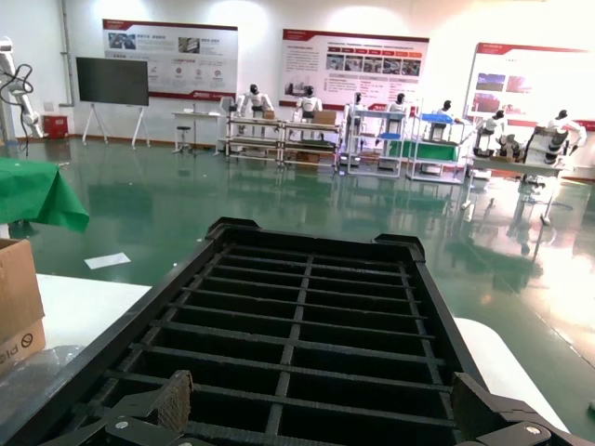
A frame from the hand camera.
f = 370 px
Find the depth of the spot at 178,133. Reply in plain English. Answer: Roughly 6.51 m.
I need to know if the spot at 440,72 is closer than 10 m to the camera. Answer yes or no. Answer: yes
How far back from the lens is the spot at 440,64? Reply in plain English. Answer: Somewhere near 5.73 m.
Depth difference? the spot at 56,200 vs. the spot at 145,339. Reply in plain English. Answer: The spot at 56,200 sits 1.48 m further back.
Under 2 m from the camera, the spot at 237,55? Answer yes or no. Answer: no
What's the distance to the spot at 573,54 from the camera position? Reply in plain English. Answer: I'd say 5.39 m.
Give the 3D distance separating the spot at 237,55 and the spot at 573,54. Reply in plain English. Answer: Close to 5.19 m.
